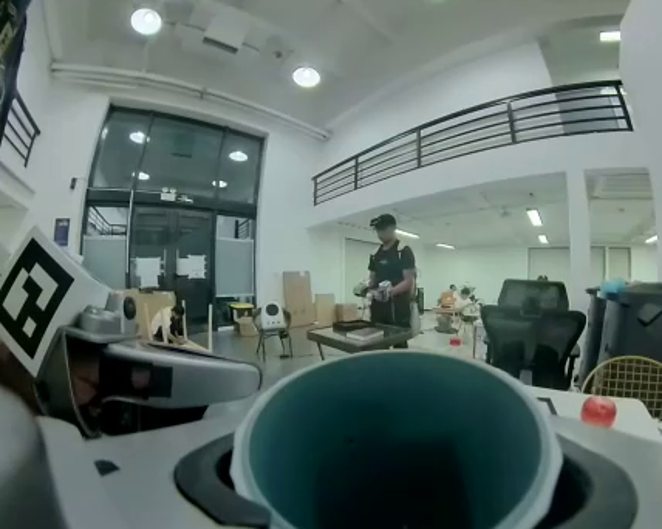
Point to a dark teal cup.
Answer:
(399, 472)

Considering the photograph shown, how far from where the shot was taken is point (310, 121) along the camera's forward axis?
5.513m

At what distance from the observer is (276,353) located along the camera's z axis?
10.717 ft

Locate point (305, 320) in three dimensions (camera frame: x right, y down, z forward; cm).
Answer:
(-61.8, 129.5, 544.4)

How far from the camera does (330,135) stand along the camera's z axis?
5.764 m

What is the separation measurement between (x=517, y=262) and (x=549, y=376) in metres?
5.333

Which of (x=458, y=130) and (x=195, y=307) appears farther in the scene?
(x=195, y=307)

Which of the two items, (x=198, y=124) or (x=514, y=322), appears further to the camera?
(x=198, y=124)

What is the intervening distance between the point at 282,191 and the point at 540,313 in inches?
217.25

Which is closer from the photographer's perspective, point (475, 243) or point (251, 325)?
point (251, 325)

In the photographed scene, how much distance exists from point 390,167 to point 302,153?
2.765m

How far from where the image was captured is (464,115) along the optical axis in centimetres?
289.7

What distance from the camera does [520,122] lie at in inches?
87.95

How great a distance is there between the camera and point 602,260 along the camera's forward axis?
3358 millimetres

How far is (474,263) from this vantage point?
5690 millimetres

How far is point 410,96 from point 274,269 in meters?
4.436

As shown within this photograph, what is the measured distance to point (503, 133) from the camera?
239.5cm

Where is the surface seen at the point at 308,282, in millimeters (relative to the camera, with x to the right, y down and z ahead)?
(-526, 406, 5553)
